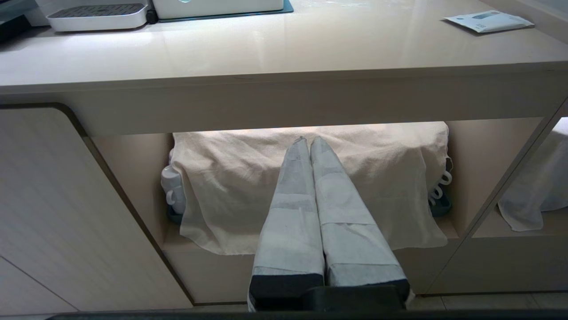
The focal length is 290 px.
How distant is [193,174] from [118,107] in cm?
30.2

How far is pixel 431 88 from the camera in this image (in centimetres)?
44.2

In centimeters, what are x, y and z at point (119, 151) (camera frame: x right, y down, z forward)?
(-33.7, -2.4, 58.2)

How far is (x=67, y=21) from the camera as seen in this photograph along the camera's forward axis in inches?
22.45

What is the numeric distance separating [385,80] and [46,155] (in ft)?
1.933

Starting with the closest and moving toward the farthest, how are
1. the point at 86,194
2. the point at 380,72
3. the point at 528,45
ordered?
1. the point at 380,72
2. the point at 528,45
3. the point at 86,194

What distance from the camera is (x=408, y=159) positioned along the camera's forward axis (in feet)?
2.314

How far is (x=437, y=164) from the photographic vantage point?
724 millimetres

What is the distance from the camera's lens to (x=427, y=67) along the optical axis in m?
0.416

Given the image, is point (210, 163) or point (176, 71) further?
point (210, 163)

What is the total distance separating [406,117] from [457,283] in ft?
2.543

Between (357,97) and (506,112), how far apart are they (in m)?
0.268

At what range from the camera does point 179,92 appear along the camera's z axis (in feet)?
1.432

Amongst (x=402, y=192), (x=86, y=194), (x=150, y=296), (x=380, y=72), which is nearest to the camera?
(x=380, y=72)

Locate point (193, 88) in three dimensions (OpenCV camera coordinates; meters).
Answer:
(-0.138, -0.113, 0.432)

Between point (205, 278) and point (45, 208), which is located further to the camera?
point (205, 278)

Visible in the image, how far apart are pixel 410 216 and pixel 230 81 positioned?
0.576 metres

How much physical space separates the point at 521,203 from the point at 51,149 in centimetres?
109.2

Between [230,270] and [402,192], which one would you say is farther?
[230,270]

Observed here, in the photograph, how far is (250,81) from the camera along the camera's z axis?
42.5 centimetres

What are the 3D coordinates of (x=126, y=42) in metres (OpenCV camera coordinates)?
(-0.297, -0.225, 0.533)

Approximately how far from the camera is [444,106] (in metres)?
0.468

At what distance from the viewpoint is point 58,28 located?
0.577 metres
